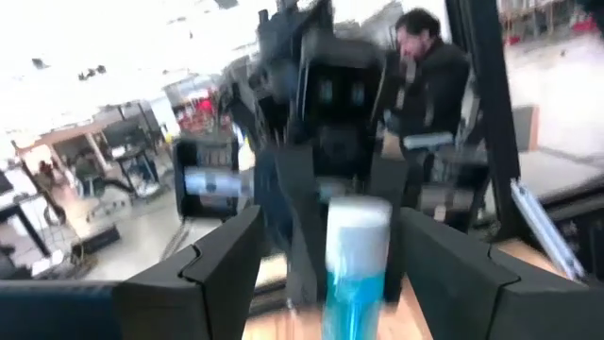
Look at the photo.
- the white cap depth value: 106 mm
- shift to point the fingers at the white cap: right: 9 mm; up: 5 mm
